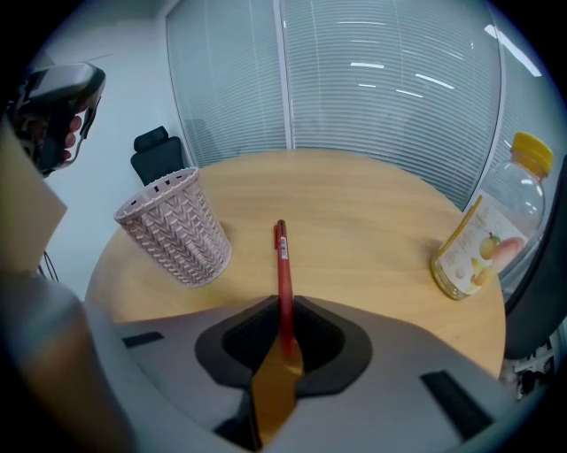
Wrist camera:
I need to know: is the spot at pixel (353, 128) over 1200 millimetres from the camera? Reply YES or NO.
NO

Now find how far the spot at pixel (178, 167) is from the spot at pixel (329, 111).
Approximately 137.0 centimetres

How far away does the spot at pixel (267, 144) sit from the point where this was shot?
Approximately 75.6 centimetres

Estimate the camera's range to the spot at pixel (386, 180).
Approximately 30.0 centimetres

